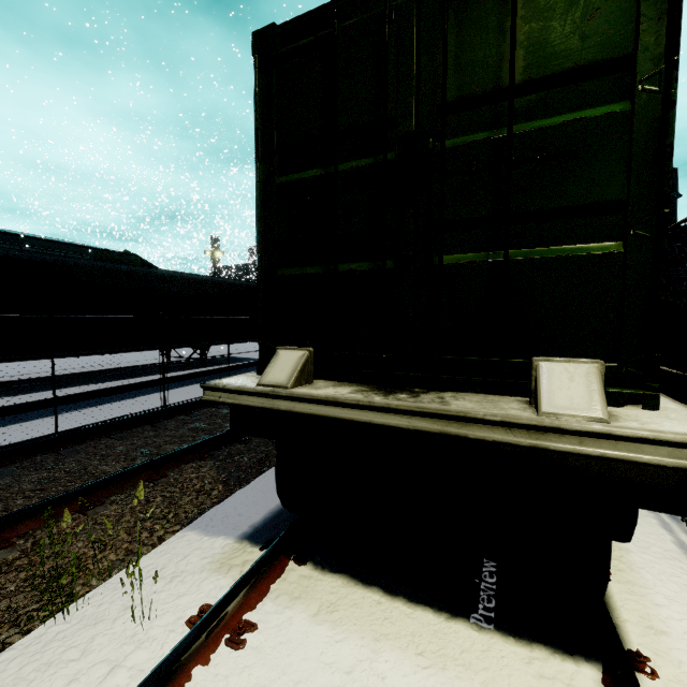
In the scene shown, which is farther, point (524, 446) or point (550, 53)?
point (550, 53)

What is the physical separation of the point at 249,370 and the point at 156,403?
7.76m

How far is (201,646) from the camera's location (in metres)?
1.88

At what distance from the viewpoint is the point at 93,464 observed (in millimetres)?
4582

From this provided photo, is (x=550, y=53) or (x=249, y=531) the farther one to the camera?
(x=249, y=531)

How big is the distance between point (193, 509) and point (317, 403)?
2.50 meters

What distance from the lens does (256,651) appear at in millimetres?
1942

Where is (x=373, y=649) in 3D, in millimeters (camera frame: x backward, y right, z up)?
(-1964, 169, -1752)

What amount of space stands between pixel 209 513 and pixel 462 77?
420 centimetres

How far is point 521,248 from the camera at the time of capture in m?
2.02

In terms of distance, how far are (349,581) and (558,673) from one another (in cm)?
127

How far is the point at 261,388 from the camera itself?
230 cm

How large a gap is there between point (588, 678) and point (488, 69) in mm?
3366

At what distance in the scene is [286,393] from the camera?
85.7 inches

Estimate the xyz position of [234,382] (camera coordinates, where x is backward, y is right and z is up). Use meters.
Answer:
(-2.50, -0.79, -0.28)

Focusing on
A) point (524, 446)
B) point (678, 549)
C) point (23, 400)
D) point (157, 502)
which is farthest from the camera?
point (23, 400)

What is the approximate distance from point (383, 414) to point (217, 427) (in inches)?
198

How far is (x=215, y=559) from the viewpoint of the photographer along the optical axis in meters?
2.69

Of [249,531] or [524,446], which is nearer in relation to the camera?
[524,446]

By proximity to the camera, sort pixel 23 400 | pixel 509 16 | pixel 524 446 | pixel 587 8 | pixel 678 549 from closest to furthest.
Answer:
pixel 524 446
pixel 587 8
pixel 509 16
pixel 678 549
pixel 23 400

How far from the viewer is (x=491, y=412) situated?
169 cm

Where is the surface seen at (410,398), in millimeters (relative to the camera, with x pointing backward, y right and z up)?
(-1987, 388, -320)

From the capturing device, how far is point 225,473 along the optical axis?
4.37 m
